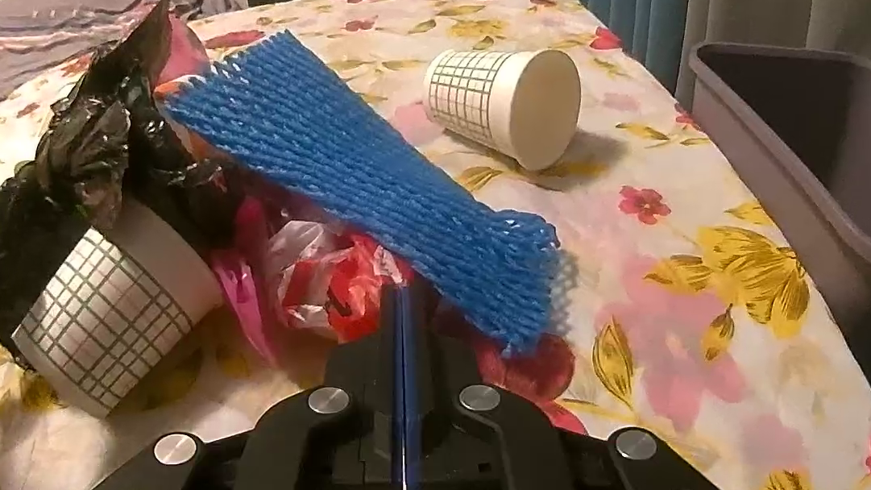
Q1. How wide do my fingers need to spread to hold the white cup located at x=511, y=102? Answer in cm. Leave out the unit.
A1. 5.4

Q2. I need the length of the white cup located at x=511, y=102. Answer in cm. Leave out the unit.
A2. 9.3

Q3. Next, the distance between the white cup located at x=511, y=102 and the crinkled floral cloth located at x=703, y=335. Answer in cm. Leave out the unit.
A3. 14.5

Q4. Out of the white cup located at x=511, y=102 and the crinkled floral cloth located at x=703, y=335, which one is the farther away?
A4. white cup

